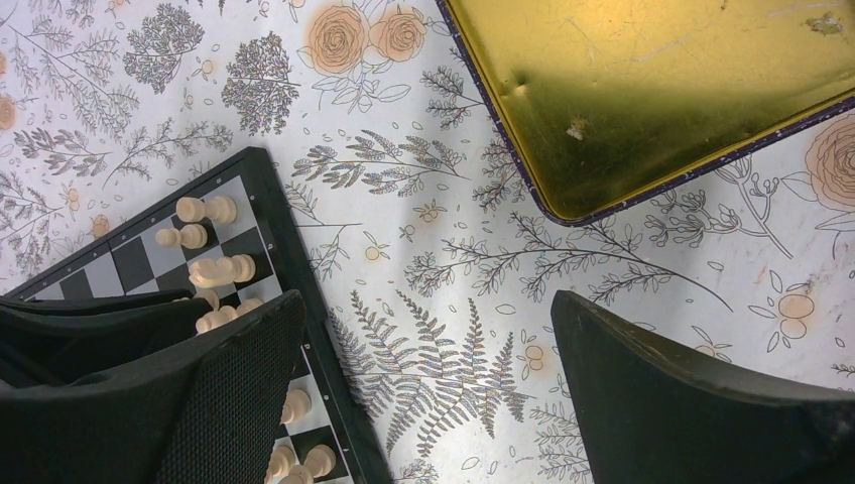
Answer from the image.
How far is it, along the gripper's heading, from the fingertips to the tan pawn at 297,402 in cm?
1.1 centimeters.
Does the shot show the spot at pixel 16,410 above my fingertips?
No.
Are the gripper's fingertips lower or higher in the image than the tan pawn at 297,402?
Higher.
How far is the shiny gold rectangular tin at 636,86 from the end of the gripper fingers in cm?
14.3 centimeters.
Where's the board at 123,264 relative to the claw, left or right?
Left.
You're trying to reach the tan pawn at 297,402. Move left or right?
Left.
